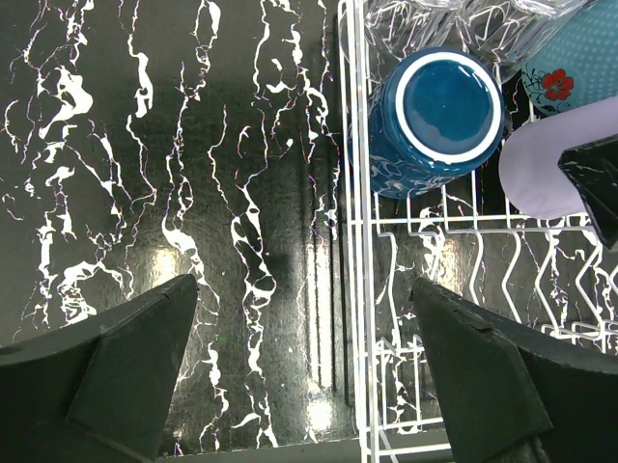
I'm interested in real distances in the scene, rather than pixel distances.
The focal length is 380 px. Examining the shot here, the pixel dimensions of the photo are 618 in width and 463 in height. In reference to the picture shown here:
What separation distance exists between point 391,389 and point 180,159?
26.7cm

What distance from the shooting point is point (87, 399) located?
2.96 inches

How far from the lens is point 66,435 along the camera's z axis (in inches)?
2.76

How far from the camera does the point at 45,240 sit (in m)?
0.29

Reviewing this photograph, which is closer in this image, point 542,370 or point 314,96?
point 542,370

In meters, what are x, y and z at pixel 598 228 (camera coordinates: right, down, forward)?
(0.159, -0.004, 0.205)

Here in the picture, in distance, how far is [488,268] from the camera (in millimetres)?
348

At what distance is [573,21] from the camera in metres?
0.28

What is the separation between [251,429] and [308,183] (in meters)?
0.21

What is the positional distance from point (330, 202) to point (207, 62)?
0.15 m

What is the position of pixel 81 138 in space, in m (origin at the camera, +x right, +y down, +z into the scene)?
(-0.180, -0.076, 0.293)

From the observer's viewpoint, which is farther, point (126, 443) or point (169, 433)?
point (169, 433)

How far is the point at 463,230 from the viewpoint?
34.4 cm

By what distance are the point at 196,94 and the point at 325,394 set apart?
0.28m

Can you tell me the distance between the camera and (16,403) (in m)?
0.06

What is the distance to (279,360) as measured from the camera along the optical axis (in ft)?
1.04

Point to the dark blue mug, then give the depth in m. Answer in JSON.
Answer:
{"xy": [439, 116], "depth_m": 0.232}

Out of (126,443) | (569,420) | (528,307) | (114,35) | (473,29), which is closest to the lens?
(569,420)
